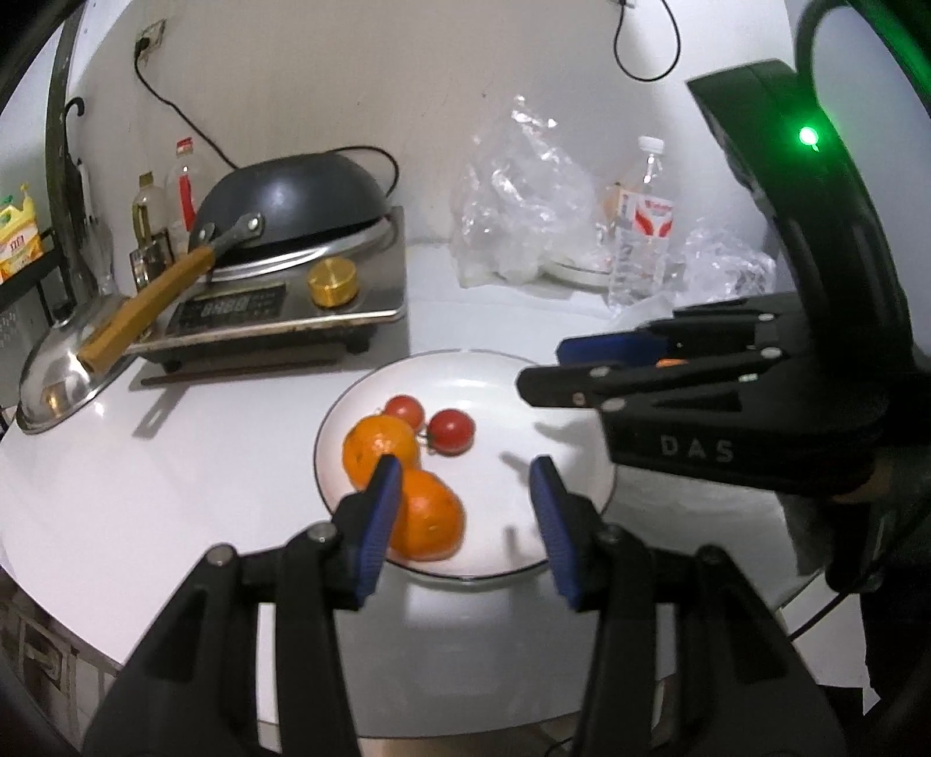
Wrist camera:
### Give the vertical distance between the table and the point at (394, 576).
roughly 0.000 meters

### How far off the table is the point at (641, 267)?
roughly 0.068 meters

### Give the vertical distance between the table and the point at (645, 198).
roughly 0.151 meters

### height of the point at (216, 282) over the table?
roughly 0.084 meters

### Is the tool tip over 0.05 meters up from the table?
yes

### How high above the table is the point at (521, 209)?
roughly 0.115 meters

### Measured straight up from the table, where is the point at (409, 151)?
roughly 0.184 meters

